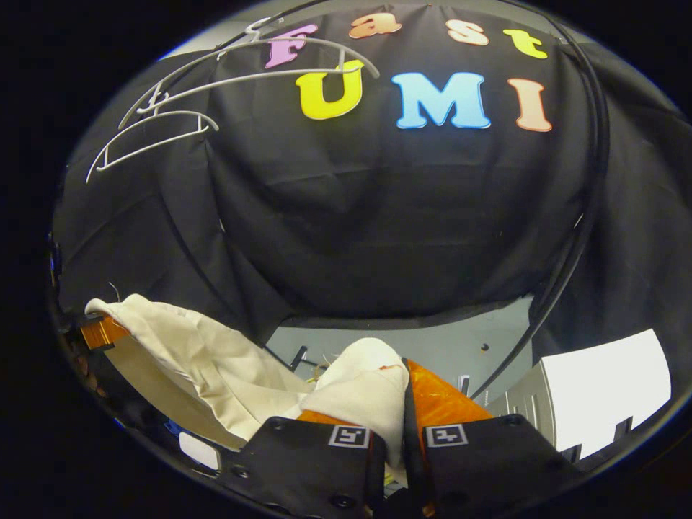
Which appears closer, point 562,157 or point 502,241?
point 562,157

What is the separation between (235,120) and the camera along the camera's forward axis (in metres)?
0.771

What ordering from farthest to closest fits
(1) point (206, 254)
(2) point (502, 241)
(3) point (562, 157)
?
(1) point (206, 254), (2) point (502, 241), (3) point (562, 157)

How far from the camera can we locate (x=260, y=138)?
803mm

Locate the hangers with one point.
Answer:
(165,127)

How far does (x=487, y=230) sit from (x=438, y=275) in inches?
13.18

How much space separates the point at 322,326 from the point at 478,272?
0.910 m

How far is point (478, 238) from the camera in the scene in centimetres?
85.5

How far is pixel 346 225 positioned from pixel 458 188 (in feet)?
1.575

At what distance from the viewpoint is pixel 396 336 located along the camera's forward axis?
44.81 inches

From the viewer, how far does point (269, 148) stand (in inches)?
32.34

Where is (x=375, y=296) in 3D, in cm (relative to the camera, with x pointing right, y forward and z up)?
(15.0, 115.0, -21.6)

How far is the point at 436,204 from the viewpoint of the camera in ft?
2.653

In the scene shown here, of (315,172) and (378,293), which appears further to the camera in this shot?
(378,293)

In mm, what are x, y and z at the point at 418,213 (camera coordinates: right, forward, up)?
(277, 845, 209)

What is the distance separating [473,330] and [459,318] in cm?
11.9

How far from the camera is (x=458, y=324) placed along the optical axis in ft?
3.567

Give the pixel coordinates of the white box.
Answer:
(605, 389)

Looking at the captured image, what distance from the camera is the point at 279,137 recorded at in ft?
2.590
